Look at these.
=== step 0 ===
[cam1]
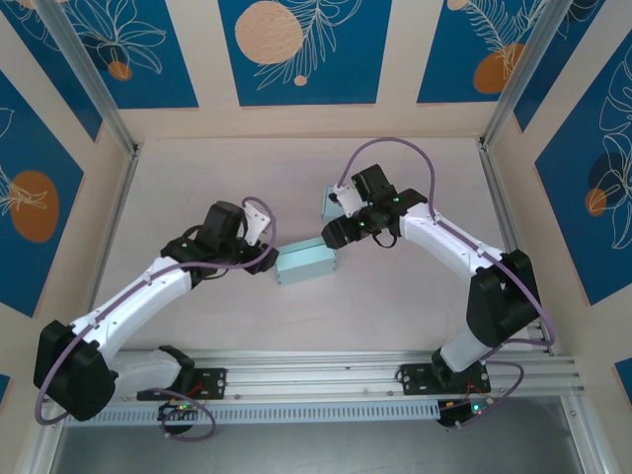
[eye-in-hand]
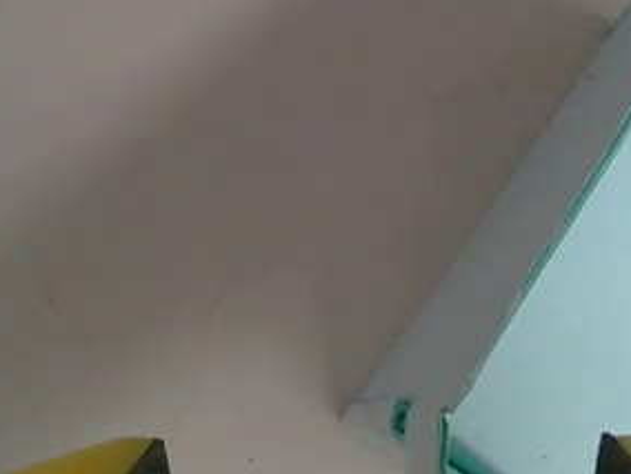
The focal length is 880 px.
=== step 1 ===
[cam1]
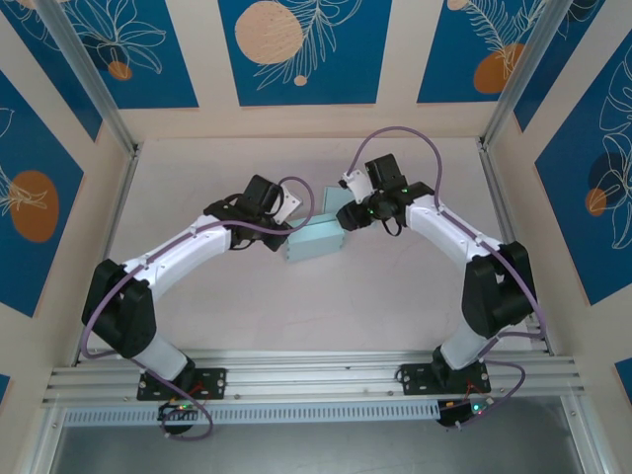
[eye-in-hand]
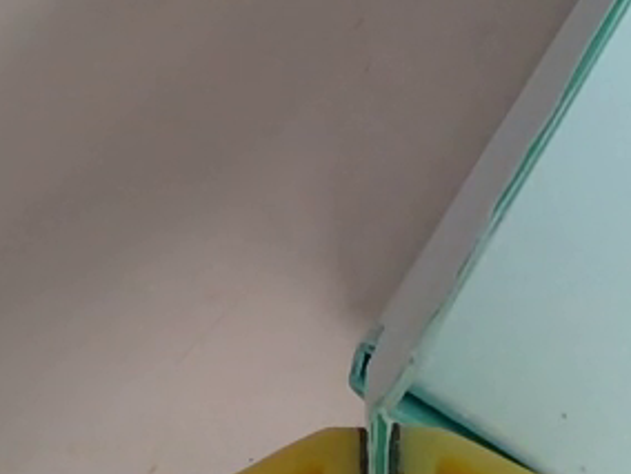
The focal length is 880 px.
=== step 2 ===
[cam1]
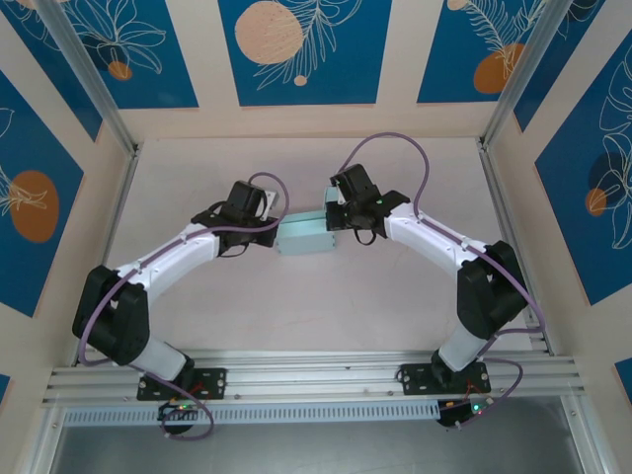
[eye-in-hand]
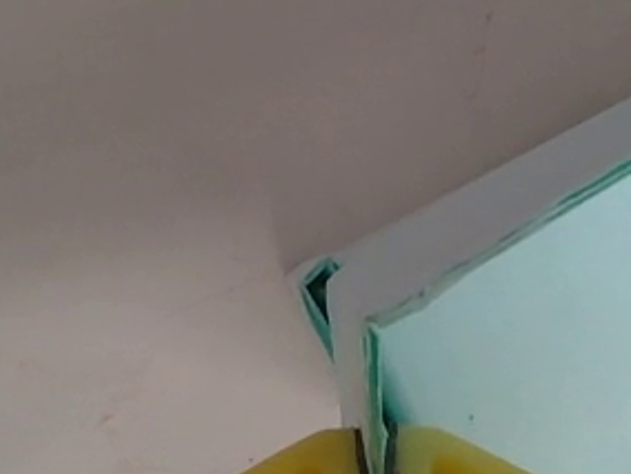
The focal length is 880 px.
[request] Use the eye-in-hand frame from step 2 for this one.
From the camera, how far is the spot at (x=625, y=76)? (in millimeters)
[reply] 223 mm
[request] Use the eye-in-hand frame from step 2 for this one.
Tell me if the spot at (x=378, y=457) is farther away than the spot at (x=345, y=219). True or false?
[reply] False
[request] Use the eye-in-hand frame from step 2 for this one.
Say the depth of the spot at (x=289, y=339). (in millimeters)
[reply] 210 mm
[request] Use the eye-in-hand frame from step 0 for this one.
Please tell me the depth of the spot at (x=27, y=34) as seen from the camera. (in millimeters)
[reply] 274 mm
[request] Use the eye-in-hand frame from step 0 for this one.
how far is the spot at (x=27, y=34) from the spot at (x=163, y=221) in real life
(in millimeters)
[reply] 75 mm
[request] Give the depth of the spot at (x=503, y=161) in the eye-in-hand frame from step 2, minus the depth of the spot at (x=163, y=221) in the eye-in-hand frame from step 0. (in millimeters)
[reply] -44 mm
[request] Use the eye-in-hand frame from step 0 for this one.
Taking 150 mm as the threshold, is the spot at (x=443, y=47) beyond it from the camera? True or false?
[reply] True
